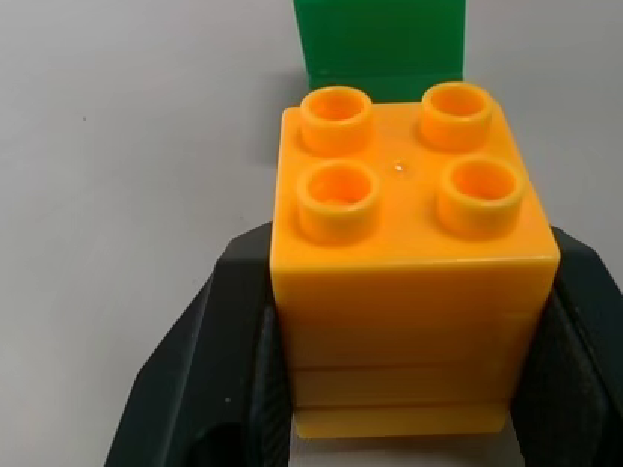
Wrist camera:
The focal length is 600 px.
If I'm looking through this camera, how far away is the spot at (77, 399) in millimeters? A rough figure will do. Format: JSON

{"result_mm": 97}

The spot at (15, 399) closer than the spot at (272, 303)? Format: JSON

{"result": false}

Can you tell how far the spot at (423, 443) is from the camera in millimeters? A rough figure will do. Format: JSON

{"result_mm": 82}

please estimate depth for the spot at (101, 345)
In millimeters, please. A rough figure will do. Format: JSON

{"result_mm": 103}

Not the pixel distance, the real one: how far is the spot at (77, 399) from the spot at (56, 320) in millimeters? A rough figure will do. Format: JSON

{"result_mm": 18}

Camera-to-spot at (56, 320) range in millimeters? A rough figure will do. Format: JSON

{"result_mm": 108}

